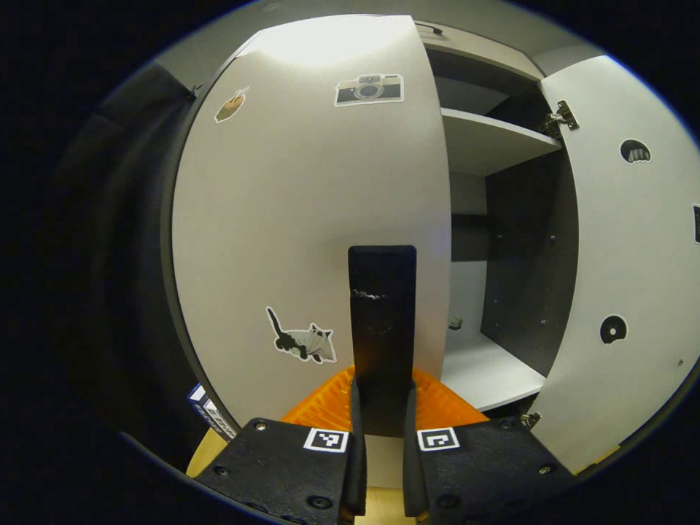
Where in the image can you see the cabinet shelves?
(491, 143)

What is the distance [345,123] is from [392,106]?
0.122 feet

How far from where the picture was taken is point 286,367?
153 millimetres

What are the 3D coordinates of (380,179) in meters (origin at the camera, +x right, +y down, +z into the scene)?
(0.017, -0.056, 0.131)

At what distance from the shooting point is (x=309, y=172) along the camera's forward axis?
0.440 ft

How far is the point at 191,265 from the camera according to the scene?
0.151 meters

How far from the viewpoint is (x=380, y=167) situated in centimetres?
13.0

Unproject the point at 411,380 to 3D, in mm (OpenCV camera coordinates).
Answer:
(31, 71, 106)

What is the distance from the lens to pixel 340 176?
0.133 m

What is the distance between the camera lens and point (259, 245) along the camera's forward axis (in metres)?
0.143

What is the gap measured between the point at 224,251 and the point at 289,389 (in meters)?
0.128

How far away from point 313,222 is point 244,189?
57 millimetres

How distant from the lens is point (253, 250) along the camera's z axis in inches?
5.64

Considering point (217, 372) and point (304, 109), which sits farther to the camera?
point (217, 372)

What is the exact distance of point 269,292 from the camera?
0.146 meters

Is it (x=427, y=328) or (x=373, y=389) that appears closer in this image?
(x=373, y=389)

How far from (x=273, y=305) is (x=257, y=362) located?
5.9 cm
